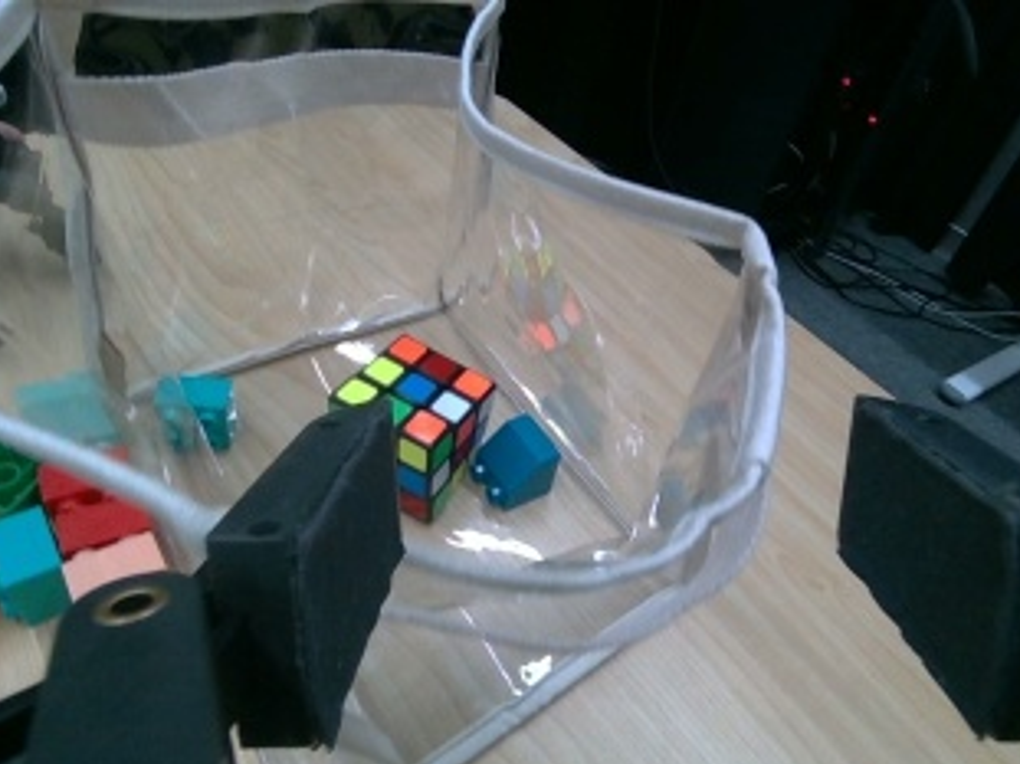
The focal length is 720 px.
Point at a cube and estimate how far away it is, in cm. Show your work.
Location: (437, 391)
Edges: (339, 386), (468, 457)
Apparent size = sqrt((468 - 339)**2 + (457 - 386)**2) = 147 px
Actual size ~ 7.0 cm
Depth = focal length * actual size / apparent size = 720 * 7.0 / 147 = 34.3 cm
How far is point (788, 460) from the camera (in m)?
0.437
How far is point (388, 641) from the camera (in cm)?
30.4
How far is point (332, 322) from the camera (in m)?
0.437
